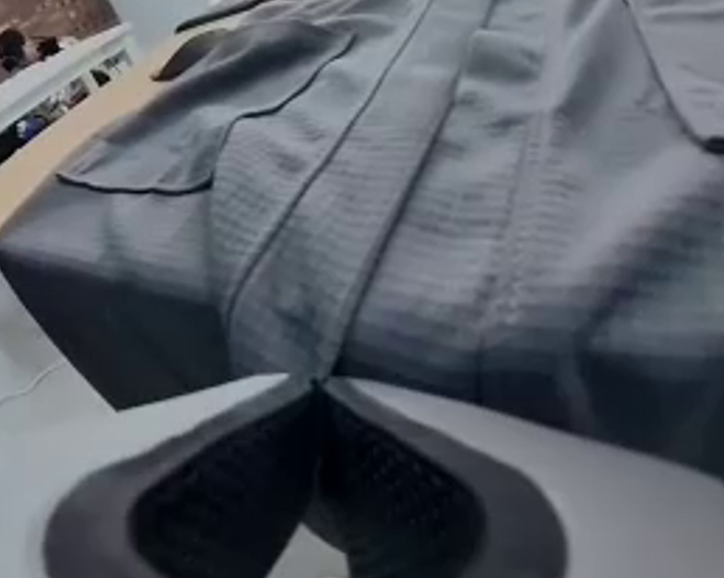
[request] Of the two, the surface at x=211, y=158 and the surface at x=35, y=405, which is closest to the camera?
[reply] surface at x=211, y=158
[request] Depth estimate for the surface at x=478, y=51, please. (in centimeters) Roughly is fine.
[reply] 18
[request] Check: the surface at x=253, y=138 nearer than 8 centimeters to camera?
[reply] Nope
